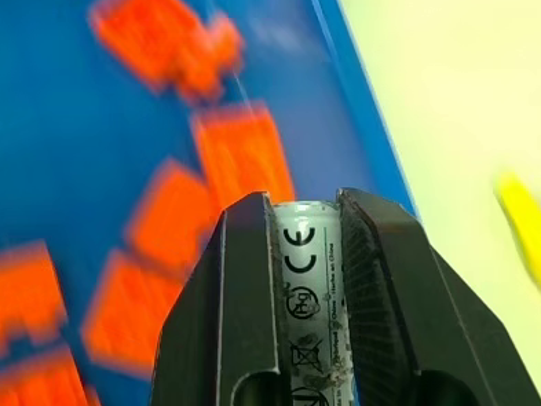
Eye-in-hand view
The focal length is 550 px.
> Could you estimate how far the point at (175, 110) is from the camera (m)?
Its depth is about 0.193 metres.
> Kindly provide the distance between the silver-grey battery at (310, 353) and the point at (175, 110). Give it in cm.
It's about 12.5 centimetres.
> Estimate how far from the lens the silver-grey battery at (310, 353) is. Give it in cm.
9.0 centimetres from the camera.
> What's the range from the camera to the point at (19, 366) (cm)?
I'd say 16.0 centimetres.
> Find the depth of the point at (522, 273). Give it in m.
The point at (522, 273) sits about 0.266 metres away.
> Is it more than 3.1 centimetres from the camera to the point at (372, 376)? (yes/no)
yes
